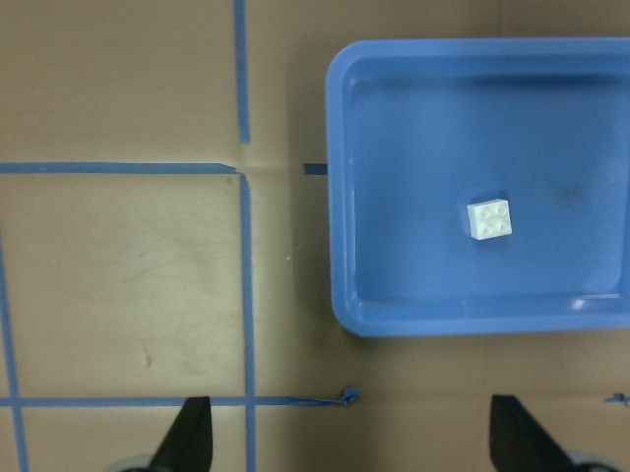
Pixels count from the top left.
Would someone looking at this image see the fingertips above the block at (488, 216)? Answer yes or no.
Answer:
no
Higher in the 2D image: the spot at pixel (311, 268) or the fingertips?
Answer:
the spot at pixel (311, 268)
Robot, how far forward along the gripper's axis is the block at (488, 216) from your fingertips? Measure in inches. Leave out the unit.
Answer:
10.8
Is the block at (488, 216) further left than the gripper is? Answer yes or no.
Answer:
no
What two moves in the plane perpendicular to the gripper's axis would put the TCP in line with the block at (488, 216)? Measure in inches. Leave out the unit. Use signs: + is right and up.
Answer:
[5.7, 1.8]
